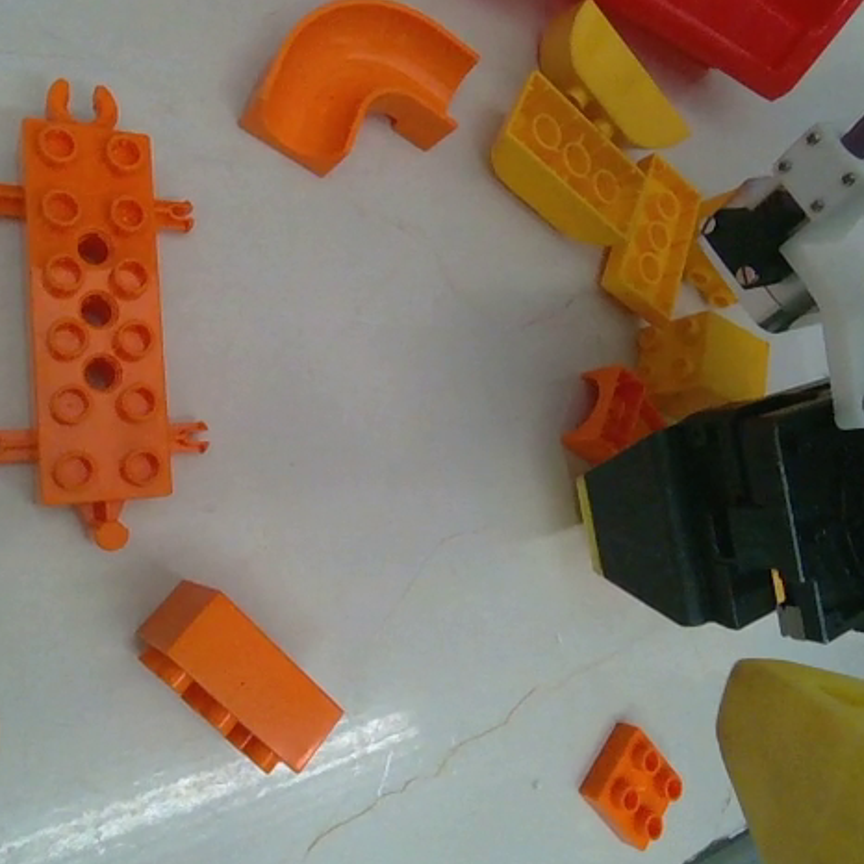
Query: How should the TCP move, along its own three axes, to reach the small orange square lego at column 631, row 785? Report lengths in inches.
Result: 4.0 inches right, 6.2 inches down, 4.4 inches forward.
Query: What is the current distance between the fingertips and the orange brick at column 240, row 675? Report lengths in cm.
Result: 9.0 centimeters.
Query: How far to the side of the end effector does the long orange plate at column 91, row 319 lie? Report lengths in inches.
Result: 2.6 inches left.
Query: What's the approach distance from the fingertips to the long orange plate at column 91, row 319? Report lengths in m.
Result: 0.110 meters.
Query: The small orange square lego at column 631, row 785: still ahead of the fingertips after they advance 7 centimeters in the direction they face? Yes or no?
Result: Yes.
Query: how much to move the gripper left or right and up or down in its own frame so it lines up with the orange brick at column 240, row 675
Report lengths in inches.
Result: 1.1 inches left, 2.3 inches down.
